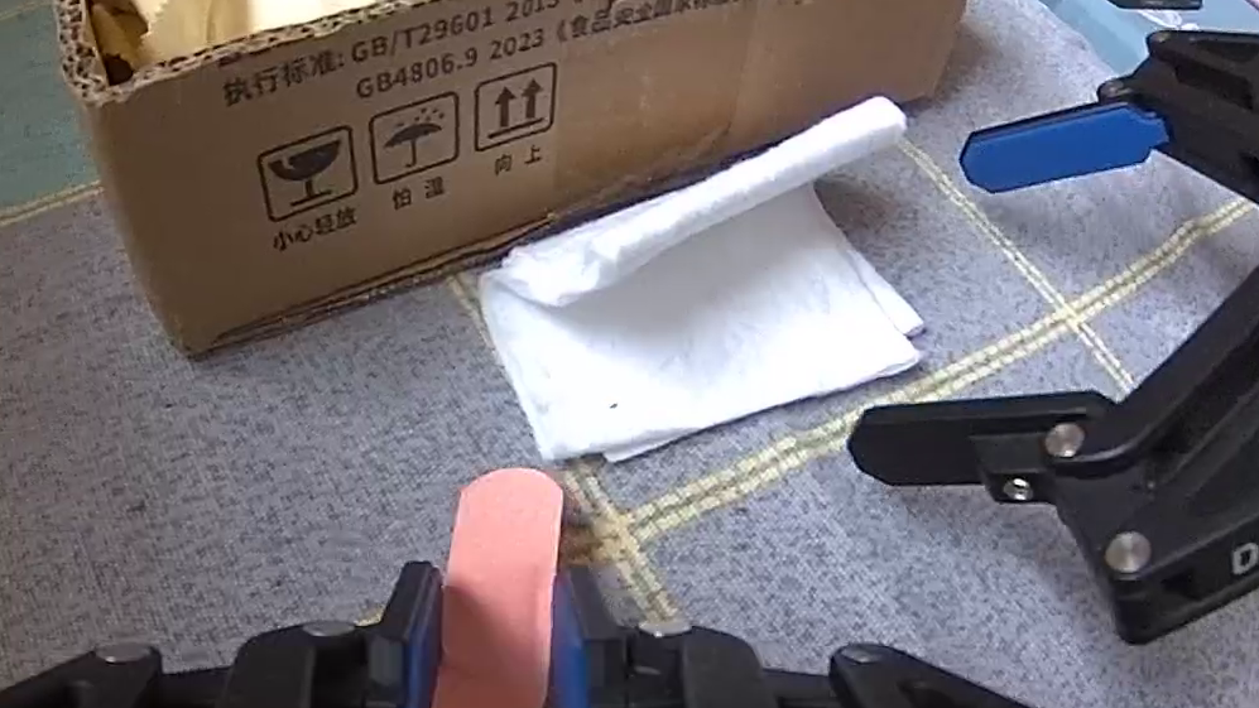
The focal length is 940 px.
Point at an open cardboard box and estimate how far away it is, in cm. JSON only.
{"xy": [537, 135], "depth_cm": 21.1}
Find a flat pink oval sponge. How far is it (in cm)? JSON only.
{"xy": [496, 576], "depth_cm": 15.8}
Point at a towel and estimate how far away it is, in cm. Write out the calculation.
Location: (701, 309)
Opposite edges: (680, 189), (772, 407)
Span in pixels = √((772 - 680)² + (407 - 189)²) = 237 px
True span ≈ 5.3 cm
Depth = focal length × true span / span in pixels = 940 × 5.3 / 237 = 21.0 cm
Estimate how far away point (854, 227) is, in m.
0.249
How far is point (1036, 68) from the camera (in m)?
0.305
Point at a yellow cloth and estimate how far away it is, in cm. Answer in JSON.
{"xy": [246, 1], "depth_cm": 24.3}
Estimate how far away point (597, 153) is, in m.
0.226
